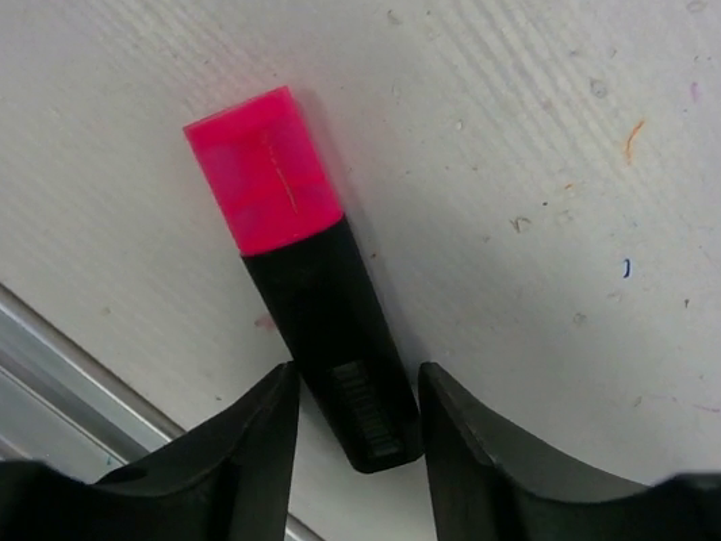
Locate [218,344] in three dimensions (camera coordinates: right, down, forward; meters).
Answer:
(-0.040, 0.021, 0.151)

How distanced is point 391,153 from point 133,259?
74 millimetres

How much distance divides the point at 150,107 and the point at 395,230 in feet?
0.22

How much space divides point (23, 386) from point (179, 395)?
0.05m

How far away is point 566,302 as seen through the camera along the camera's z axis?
0.462ft

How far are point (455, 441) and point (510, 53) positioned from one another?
0.09m

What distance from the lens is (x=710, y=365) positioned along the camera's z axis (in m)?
0.14

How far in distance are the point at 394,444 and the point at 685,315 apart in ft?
0.28

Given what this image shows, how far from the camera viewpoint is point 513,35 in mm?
119

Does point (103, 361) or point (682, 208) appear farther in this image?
point (103, 361)

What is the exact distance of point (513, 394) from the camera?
15.2 cm

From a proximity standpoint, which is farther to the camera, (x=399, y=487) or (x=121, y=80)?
(x=399, y=487)

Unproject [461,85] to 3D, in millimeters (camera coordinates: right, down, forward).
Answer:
(24, -43, 124)

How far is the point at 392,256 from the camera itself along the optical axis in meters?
0.14

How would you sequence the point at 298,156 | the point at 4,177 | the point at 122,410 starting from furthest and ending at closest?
the point at 122,410 → the point at 4,177 → the point at 298,156

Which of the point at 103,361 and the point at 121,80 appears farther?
the point at 103,361

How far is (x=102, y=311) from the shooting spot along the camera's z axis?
149 mm

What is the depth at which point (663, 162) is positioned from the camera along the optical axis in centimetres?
12.7

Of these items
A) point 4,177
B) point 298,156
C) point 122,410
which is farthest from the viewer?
point 122,410

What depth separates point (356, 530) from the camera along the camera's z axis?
172mm

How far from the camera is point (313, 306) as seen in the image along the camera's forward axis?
0.13 m

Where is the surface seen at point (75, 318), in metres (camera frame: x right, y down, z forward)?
(-0.081, 0.014, 0.150)

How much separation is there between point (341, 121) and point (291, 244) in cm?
3.3
